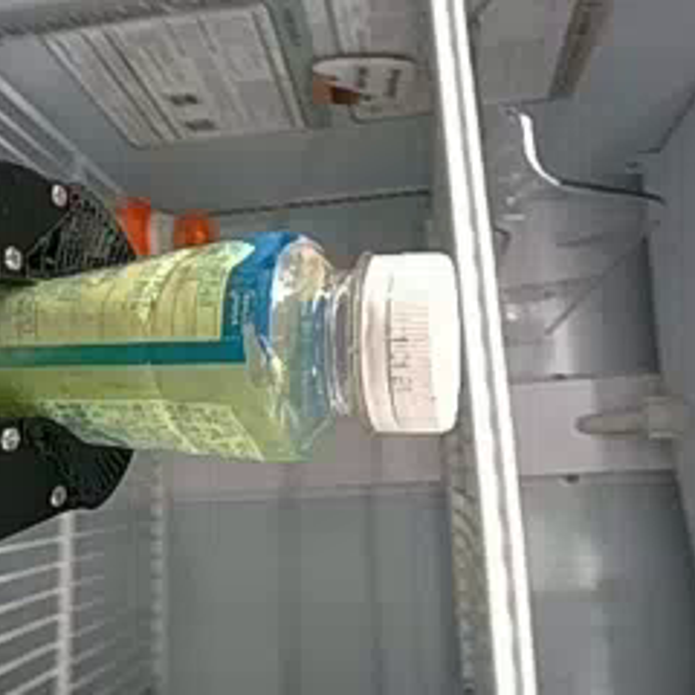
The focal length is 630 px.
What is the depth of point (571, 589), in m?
0.554
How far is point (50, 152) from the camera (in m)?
0.461
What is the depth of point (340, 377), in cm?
13.5
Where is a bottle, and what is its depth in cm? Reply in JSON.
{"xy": [207, 348], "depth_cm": 12.7}
